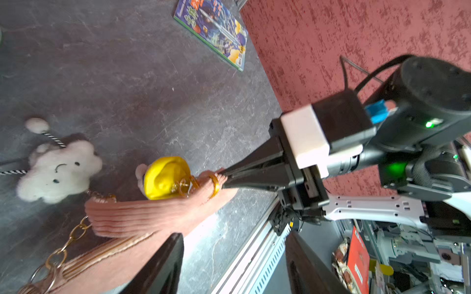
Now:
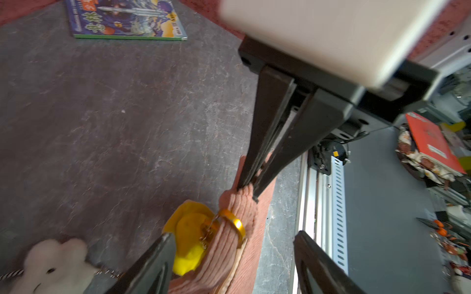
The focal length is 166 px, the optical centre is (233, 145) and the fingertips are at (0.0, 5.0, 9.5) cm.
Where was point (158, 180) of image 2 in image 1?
[166, 153]
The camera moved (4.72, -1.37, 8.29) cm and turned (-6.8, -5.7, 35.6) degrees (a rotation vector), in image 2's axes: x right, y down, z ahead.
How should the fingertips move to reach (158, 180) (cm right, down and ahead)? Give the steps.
In image 1: (166, 153)
Lens distortion: small
Corrected for the turn = (166, 153) rotated by (6.8, 5.7, -35.6) degrees = (195, 166)
Shift in x = 195 - 158 = 37 px
Pixels from centre = 195 - 233 = -38 px
Depth = (focal length * move right - pixels from centre * move ahead) / shift = (166 * 4.72 - (-38) * 8.29) / 37 = (783.52 - (-315.02)) / 37 = 1098.54 / 37 = 29.7 cm
Right of the camera: about -13.5 cm
Down from the camera: about 5.8 cm
From the fingertips = (right, down, depth) - fingertips = (-13.5, 5.8, 29.7) - (0.0, 5.0, 9.5) = (-13.5, 0.8, 20.2) cm
Is that point where the fingertips would close? no
